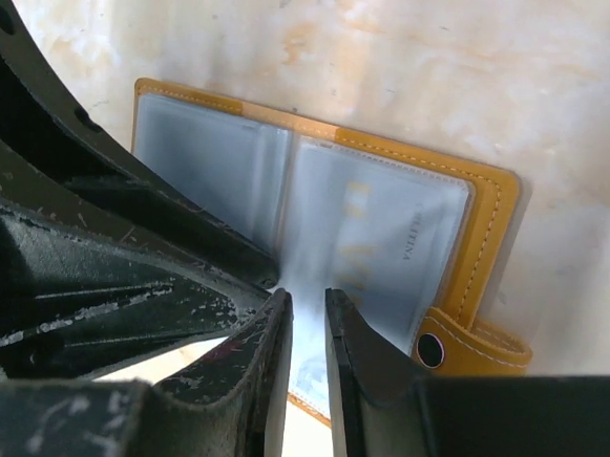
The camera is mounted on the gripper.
Is the point at (x=311, y=118) at a shallower depth than the point at (x=113, y=305)? Answer yes or no.

No

Looking at this photo, what's the depth of the point at (x=55, y=103)? [cm] No need to be exact. Just the number.

13

Can you estimate how far the point at (x=113, y=305) is from the point at (x=501, y=397)? [cm] No need to be exact. Just the number.

12

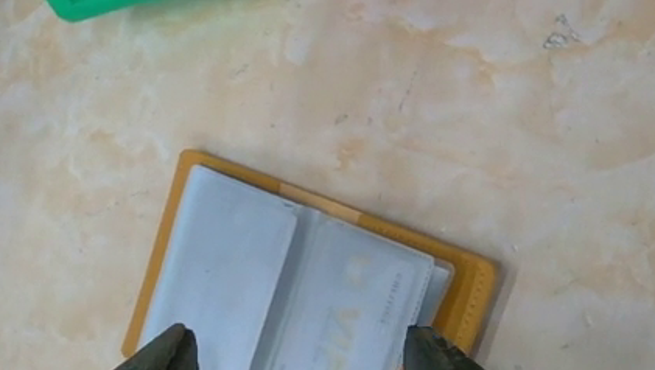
Is the point at (x=3, y=66) at a shallower depth than the point at (x=175, y=187)? Answer yes or no.

No

Looking at this photo, what's the depth of the point at (x=484, y=59)? [cm] No need to be exact. Just the number.

24

Can you estimate how far the point at (x=175, y=187) is from the point at (x=3, y=66)? [cm] No need to be exact. Just the number.

19

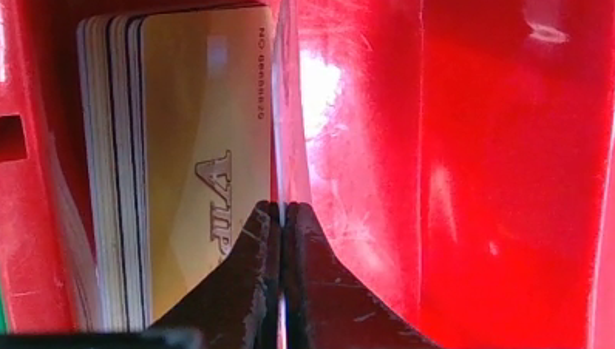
Is the point at (x=45, y=274) at a shallower depth than the point at (x=146, y=107)? Answer yes or no.

Yes

Looking at this photo, what's the depth of the point at (x=464, y=170)? [cm] No need to be exact. Just the number.

17

Can you estimate how far the point at (x=464, y=170) is from the point at (x=48, y=275)? [cm] No need to be exact. Just the number.

10

